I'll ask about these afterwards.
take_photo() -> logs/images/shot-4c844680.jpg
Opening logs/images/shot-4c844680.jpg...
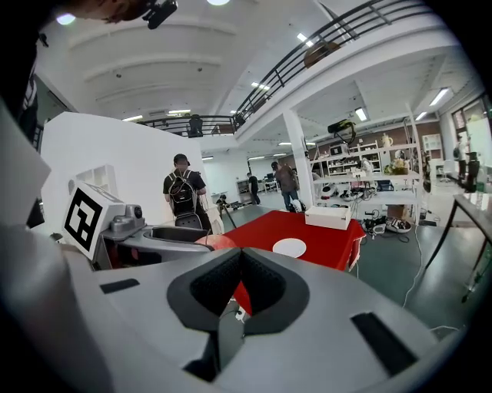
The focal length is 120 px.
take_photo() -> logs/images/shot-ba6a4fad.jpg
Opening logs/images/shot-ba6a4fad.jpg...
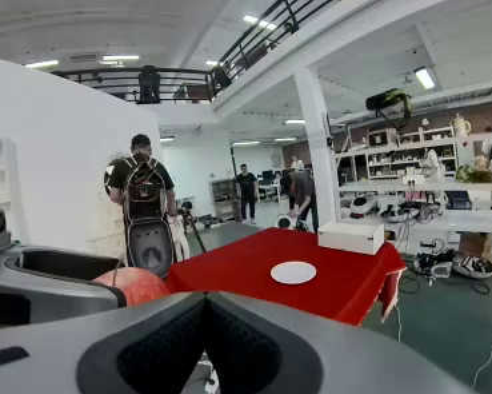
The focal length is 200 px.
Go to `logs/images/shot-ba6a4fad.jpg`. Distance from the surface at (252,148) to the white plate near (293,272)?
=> 5.96 metres
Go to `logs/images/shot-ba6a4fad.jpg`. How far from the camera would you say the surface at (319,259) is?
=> 0.77 metres
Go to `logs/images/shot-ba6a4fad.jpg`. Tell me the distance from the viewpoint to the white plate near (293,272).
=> 0.69 metres
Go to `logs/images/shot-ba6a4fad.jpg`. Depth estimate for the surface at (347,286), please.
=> 0.56 metres
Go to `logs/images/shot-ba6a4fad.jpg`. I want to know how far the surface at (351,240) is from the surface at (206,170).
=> 4.85 metres
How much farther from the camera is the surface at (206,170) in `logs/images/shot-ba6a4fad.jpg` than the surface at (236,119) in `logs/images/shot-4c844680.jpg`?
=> 1.18 metres
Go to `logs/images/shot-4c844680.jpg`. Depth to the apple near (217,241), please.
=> 0.15 metres
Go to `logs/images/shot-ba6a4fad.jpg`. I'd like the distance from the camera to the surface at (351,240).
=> 0.76 metres
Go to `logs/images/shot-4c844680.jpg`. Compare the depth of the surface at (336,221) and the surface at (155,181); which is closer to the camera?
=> the surface at (336,221)
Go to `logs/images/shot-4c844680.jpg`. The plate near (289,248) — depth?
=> 0.50 metres
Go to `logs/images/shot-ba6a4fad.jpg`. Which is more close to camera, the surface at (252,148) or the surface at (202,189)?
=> the surface at (202,189)
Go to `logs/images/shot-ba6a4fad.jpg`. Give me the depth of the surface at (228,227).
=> 4.25 metres
